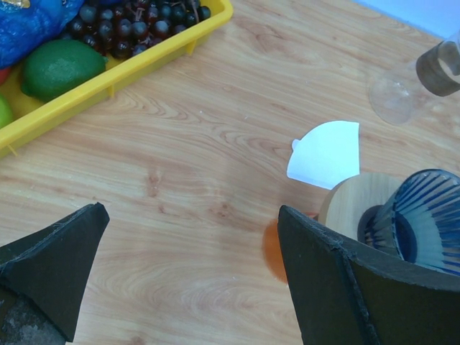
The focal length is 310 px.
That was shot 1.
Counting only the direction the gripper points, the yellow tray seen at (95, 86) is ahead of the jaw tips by 19 centimeters.
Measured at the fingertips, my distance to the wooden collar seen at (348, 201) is 17 centimeters.
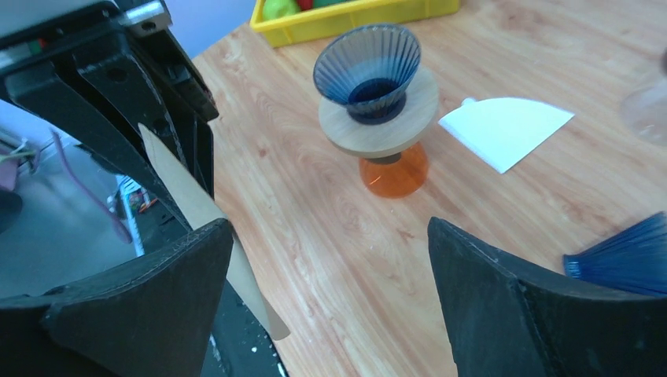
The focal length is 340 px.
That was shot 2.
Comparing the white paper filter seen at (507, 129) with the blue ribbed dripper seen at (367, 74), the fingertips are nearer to the blue ribbed dripper.
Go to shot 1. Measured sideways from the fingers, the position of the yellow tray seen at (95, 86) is 10 centimeters to the left.
